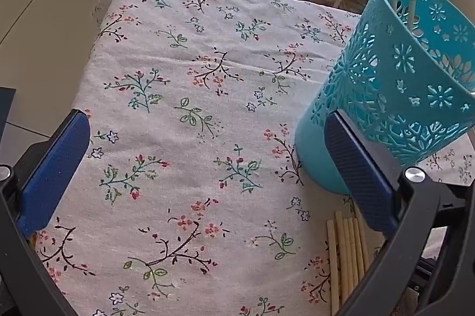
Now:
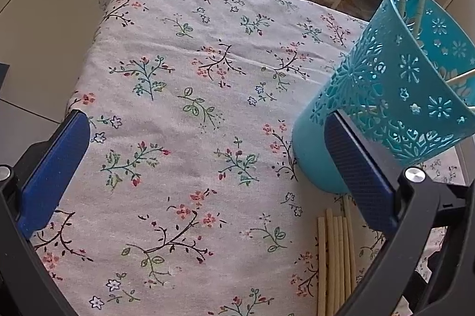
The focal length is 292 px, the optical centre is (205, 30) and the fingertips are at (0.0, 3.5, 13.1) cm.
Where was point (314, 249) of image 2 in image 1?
[325, 253]
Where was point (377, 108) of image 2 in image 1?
[375, 103]
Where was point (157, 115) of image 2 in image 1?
[154, 127]
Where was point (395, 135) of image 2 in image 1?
[397, 130]
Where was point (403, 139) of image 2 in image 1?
[405, 133]
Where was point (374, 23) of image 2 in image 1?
[365, 15]
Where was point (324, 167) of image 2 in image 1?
[328, 169]
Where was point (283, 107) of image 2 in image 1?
[284, 111]
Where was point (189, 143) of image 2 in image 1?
[187, 154]
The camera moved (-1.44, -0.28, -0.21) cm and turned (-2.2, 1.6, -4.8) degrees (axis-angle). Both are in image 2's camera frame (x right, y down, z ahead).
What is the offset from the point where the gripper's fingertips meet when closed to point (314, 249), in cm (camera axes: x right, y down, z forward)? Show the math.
Match in image 1: (325, 253)
Lens distortion: too large to triangulate
Depth ≈ 17.4 cm
Right of the camera ≈ 8.9 cm
Down from the camera ≈ 17.7 cm
From the fingertips = (right, down, depth) - fingertips = (8.9, 17.7, 17.4) - (0.0, 3.5, 13.1) = (8.9, 14.2, 4.3) cm
Between the fingers? no
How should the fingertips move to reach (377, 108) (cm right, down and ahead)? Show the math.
Match in image 1: (375, 103)
Lens distortion: too large to triangulate
Depth ≈ 15.5 cm
Right of the camera ≈ 10.8 cm
Down from the camera ≈ 4.9 cm
From the fingertips = (right, down, depth) - fingertips = (10.8, 4.9, 15.5) - (0.0, 3.5, 13.1) = (10.8, 1.4, 2.4) cm
Between the fingers? no
